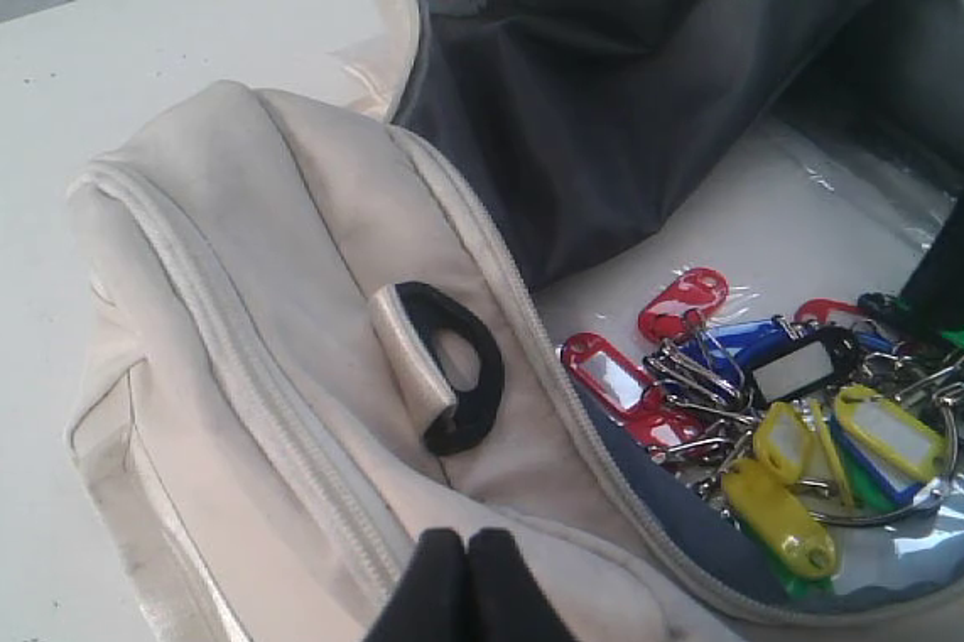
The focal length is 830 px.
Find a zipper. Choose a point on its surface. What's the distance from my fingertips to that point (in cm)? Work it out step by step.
Where the fingertips would meet: pixel (464, 589), depth ≈ 12.0 cm
Zipper: pixel (345, 505), depth ≈ 17.1 cm
Forward = object depth − fingertip depth = 17.1 − 12.0 = 5.1 cm
Right of the fingertips ≈ -2.4 cm
Down from the fingertips ≈ -0.3 cm
Distance = √(forward² + right² + down²) = √(5.1² + (-2.4)² + (-0.3)²) = 5.6 cm
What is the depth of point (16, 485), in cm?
38.3
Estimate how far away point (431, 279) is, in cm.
22.0
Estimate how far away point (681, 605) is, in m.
0.16
